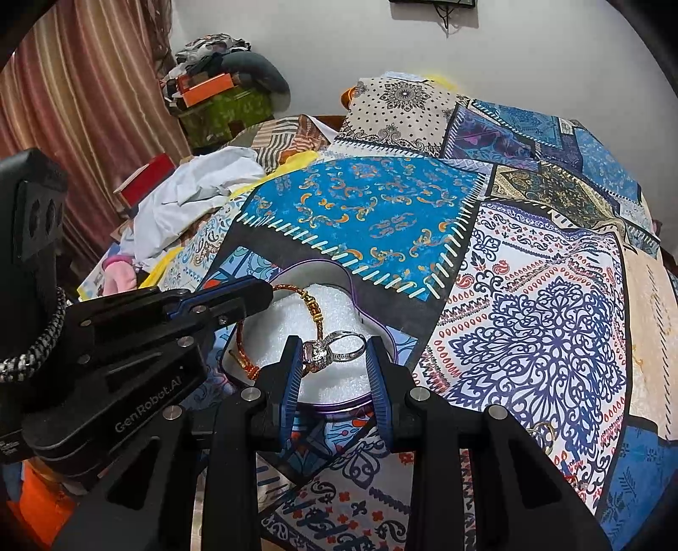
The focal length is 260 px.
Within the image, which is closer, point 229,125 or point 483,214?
point 483,214

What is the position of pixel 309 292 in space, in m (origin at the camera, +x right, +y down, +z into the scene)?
(-0.014, 0.008, 0.173)

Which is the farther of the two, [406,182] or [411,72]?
[411,72]

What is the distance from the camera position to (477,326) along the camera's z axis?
0.519ft

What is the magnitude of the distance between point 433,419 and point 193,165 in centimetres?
89.0

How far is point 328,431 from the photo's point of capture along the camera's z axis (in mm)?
135

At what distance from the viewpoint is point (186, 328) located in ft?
0.318

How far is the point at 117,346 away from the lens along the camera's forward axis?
7.4 centimetres

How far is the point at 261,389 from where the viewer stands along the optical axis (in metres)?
0.079

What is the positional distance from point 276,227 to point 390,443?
20.5cm

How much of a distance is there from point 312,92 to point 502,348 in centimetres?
164.9

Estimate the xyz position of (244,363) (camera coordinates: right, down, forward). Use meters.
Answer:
(-0.051, 0.050, 0.145)

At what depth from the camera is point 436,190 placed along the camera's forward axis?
25.6cm

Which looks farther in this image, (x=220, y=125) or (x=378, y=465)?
(x=220, y=125)

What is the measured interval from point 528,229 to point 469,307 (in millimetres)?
112

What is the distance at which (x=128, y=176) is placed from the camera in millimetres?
1173

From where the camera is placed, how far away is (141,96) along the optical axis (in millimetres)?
984
